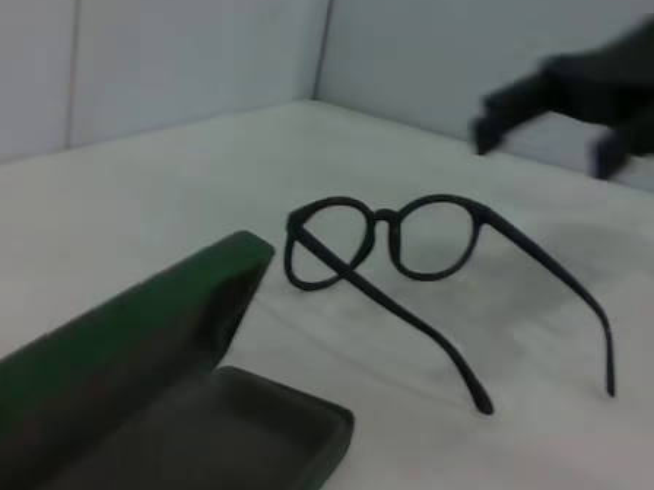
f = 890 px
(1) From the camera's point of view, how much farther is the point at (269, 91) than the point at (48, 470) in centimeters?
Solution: 60
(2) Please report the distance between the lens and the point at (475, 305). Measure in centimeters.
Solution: 53
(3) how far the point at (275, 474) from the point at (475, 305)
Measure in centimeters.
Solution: 24
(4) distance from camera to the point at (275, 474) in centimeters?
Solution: 32
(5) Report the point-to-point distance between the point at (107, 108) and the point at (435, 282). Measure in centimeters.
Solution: 29
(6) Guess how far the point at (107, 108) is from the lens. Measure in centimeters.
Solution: 68
